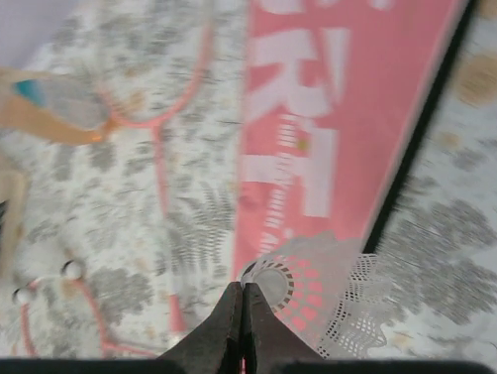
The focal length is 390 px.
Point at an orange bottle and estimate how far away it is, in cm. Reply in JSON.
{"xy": [51, 107], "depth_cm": 45.6}
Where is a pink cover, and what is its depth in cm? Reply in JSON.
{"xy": [340, 70], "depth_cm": 34.9}
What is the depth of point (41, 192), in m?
0.643
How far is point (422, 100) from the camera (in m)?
0.318
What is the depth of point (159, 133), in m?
0.492
